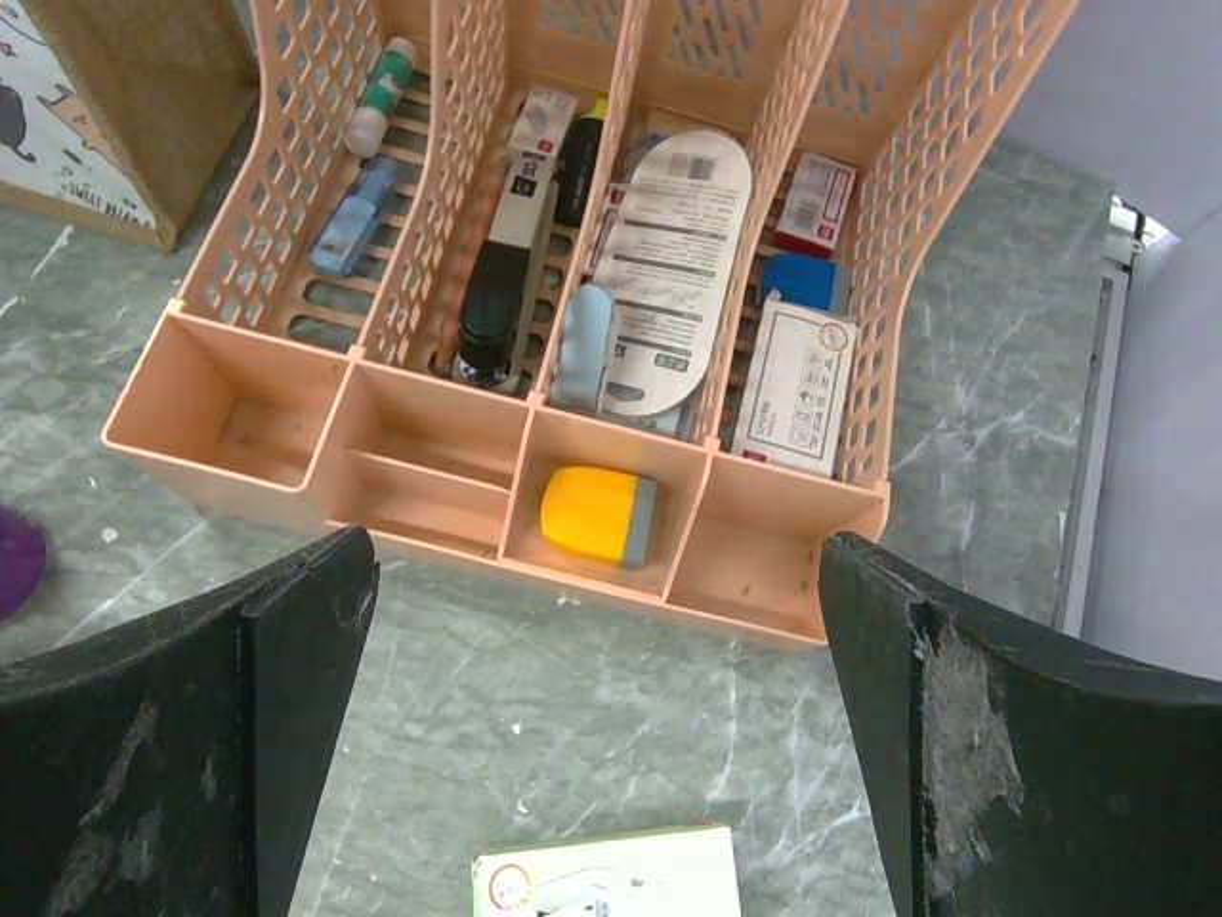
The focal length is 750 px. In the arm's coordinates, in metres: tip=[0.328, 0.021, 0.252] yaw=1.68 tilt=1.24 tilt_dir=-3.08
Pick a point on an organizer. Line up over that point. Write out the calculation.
Organizer: at (212, 409)
Going straight down, the gripper lands at: (557, 656)
Gap right in the picture ≈ -0.176 m
Gap up in the picture ≈ 0.112 m
Picture right, in the arm's axes = (cos(yaw), sin(yaw)) = (cos(1.68), sin(1.68)) = (-0.109, 0.994)
Picture up, in the arm's axes = (-sin(yaw), cos(yaw)) = (-0.994, -0.109)
Move = gap right × picture right + gap up × picture up = -0.176 × (-0.109, 0.994) + 0.112 × (-0.994, -0.109) = (-0.092, -0.187) m
Target = tip + move = (0.328, 0.021) + (-0.092, -0.187) = (0.236, -0.166) m
Length of the move = √((-0.092)² + (-0.187)²) = 0.208 m
Lined up before the move (within 0.02 m)? 0.208 ≥ 0.02, so no
